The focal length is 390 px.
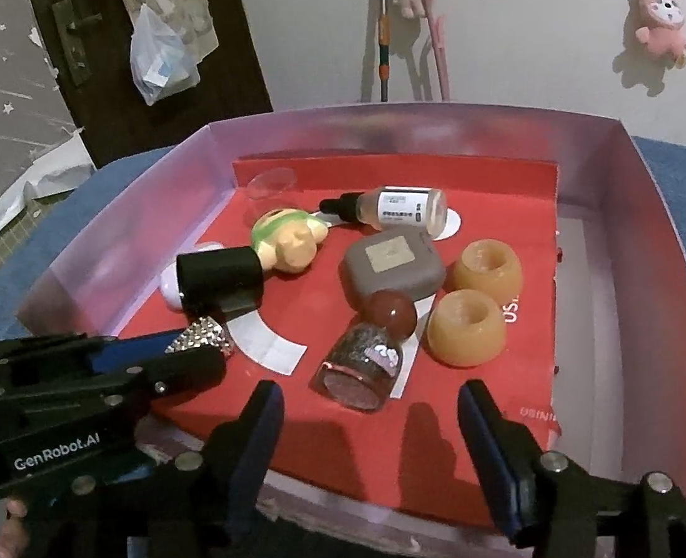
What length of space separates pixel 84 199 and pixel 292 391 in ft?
1.660

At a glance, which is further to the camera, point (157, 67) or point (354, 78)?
point (354, 78)

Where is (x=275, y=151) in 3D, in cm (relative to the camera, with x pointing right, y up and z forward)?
(-5.5, 10.3, 29.4)

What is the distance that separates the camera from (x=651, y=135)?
90.0 centimetres

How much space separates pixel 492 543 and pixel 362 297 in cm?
12.7

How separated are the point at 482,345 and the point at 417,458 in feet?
0.176

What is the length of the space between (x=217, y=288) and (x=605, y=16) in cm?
126.2

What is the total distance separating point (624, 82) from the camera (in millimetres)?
840

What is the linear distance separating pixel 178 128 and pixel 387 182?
1.072 meters

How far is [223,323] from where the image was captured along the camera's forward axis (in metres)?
0.211

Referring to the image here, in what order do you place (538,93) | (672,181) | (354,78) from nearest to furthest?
1. (672,181)
2. (538,93)
3. (354,78)

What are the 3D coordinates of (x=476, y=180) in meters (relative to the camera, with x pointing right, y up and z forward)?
(0.088, 0.066, 0.238)

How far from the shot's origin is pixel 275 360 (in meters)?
0.190

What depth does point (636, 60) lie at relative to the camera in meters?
0.769

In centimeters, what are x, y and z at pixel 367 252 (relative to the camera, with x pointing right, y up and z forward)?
(1.3, 1.4, 20.6)

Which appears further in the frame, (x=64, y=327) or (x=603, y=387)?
(x=64, y=327)

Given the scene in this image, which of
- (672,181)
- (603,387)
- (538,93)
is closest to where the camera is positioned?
(603,387)

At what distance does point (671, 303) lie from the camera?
0.097m

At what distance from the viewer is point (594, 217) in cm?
20.7

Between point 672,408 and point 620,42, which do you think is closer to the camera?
point 672,408

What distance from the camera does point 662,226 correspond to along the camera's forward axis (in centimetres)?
11.1

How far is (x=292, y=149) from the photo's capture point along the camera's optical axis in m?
0.287

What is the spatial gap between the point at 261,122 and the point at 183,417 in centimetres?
22.0
